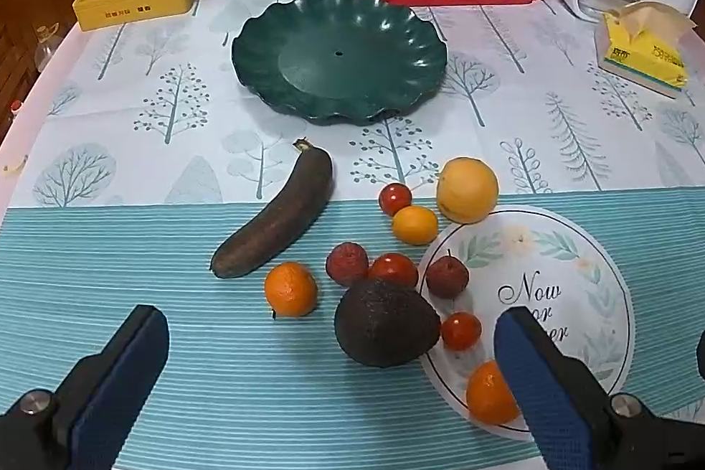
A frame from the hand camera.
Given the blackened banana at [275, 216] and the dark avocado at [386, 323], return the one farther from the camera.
blackened banana
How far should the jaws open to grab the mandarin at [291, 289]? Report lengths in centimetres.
3.7
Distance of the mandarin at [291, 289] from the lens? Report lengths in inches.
11.5
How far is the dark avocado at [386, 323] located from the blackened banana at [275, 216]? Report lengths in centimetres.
11.9
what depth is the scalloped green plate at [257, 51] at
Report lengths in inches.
19.0
